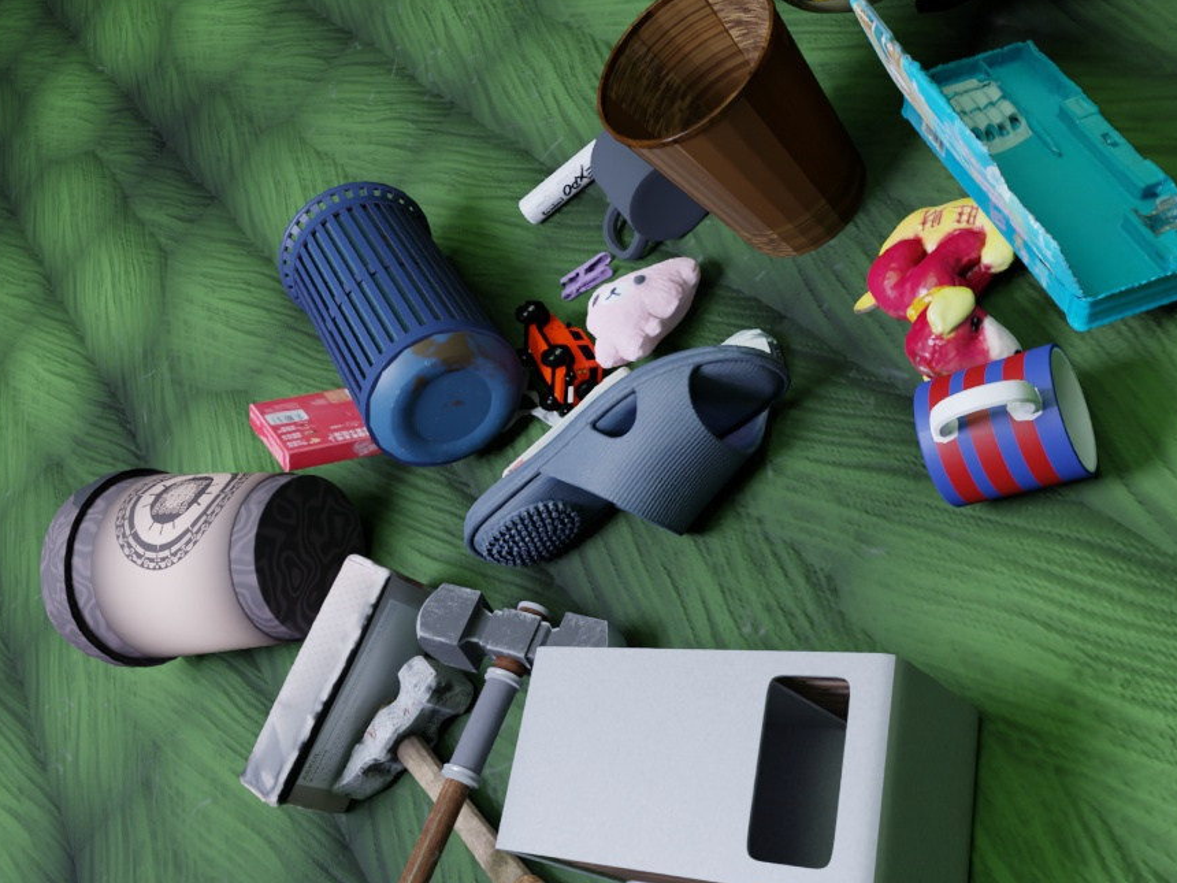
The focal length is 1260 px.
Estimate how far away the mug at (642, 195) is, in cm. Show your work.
Edges: (593, 143), (697, 226)
Physical size across the line of sight ≈ 10.4 cm
Size in the image = √((697 − 593)² + (226 − 143)²) = 133 px
Distance from the camera = focal length × physical size / size in the image = 1260 × 10.4 / 133 = 98.5 cm
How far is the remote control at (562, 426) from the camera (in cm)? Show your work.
Edges: (502, 475), (627, 366)
Physical size across the line of sight ≈ 11.9 cm
Size in the image = √((627 − 502)² + (475 − 366)²) = 166 px
Distance from the camera = focal length × physical size / size in the image = 1260 × 11.9 / 166 = 90.3 cm
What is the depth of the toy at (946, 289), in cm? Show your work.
Edges: (938, 204), (938, 376)
Physical size across the line of sight ≈ 10.6 cm
Size in the image = 376 − 204 = 172 px
Distance from the camera = focal length × physical size / size in the image = 1260 × 10.6 / 172 = 77.7 cm
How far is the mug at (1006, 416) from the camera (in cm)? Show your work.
Edges: (920, 450), (1088, 405)
Physical size across the line of sight ≈ 9.4 cm
Size in the image = √((1088 − 920)² + (450 − 405)²) = 174 px
Distance from the camera = focal length × physical size / size in the image = 1260 × 9.4 / 174 = 68.1 cm
